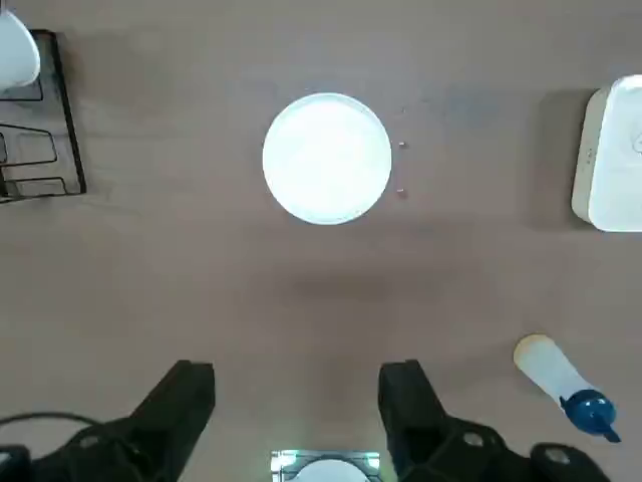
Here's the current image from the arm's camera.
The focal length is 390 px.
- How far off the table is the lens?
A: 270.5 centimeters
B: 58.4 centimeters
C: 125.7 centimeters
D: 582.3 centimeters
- B
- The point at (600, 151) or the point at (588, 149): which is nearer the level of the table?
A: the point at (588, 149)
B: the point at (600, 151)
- A
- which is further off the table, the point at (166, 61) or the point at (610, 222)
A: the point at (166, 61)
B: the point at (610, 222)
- B
